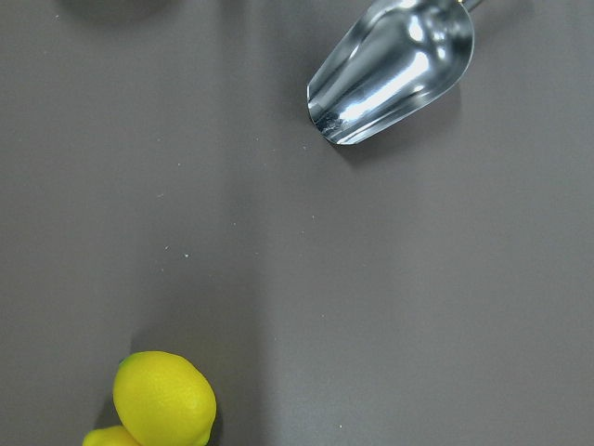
(1) Estimate how far from the lens the spot at (132,32) is. I need it in meters.
Solution: 0.401
(2) Estimate how far from the lens the spot at (317,306) is. I need it in meters.
Solution: 0.374
(3) Estimate how far from the lens the metal scoop at pixel (390,69) is. I need it in meters.
Solution: 0.360
